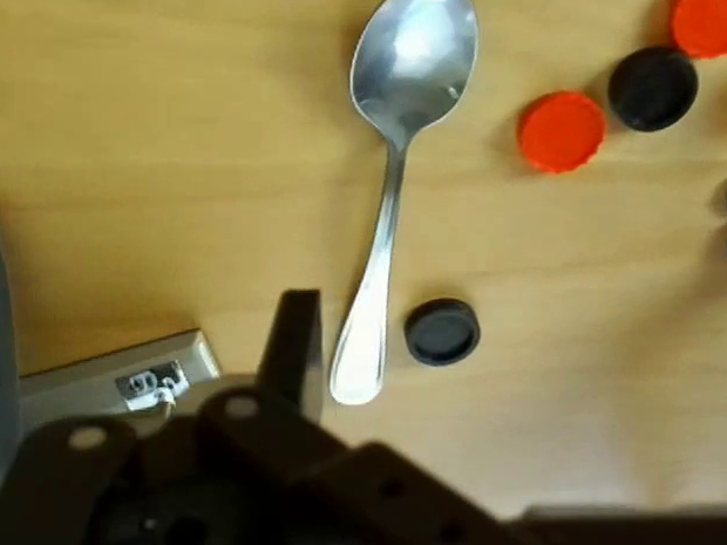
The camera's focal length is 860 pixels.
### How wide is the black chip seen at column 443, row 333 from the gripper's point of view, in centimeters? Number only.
3.2

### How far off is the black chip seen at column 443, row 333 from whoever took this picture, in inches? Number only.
14.1

